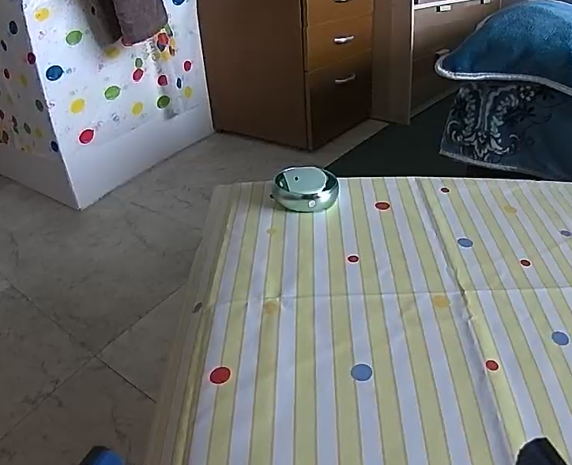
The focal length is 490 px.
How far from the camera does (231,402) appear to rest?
308mm

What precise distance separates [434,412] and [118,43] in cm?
140.9

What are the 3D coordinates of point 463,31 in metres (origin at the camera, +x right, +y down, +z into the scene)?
(0.735, -0.896, 1.883)

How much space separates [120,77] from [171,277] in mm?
695

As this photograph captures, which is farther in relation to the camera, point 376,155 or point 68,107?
point 376,155

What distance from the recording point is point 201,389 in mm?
319

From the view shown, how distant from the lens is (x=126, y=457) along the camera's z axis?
73.3cm

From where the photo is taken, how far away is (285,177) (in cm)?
51.0

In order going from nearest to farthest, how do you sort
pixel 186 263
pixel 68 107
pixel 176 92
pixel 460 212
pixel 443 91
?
pixel 460 212 < pixel 186 263 < pixel 68 107 < pixel 176 92 < pixel 443 91

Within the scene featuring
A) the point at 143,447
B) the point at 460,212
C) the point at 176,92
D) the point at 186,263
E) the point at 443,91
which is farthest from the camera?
the point at 443,91

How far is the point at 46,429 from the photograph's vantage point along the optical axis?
2.586ft

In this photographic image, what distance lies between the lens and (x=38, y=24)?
113.7 centimetres

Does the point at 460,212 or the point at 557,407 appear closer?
the point at 557,407

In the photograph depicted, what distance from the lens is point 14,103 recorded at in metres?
1.381

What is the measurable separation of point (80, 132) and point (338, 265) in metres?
1.202

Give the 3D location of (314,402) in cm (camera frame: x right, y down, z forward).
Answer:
(1.8, 11.0, 30.1)

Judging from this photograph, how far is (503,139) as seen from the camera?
2.244 ft

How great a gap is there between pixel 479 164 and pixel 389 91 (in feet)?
3.541

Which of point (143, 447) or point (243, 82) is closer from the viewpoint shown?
point (143, 447)

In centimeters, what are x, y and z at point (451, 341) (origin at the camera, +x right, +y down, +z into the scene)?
(12.1, 7.7, 33.6)

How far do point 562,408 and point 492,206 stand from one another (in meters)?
0.265

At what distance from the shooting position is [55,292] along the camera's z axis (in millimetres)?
1127

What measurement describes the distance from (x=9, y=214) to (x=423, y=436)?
1647 millimetres
